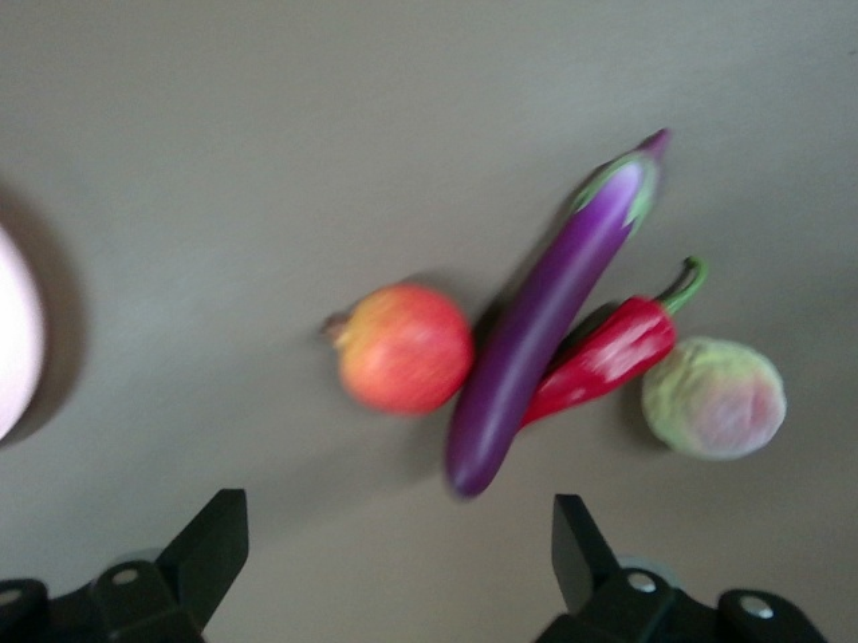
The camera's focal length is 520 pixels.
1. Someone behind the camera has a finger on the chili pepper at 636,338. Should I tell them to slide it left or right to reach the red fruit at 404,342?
left
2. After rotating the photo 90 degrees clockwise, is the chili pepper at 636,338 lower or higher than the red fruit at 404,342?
lower
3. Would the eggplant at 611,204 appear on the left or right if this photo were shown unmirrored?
right
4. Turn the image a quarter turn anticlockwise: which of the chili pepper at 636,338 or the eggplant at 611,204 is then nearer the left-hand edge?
the eggplant
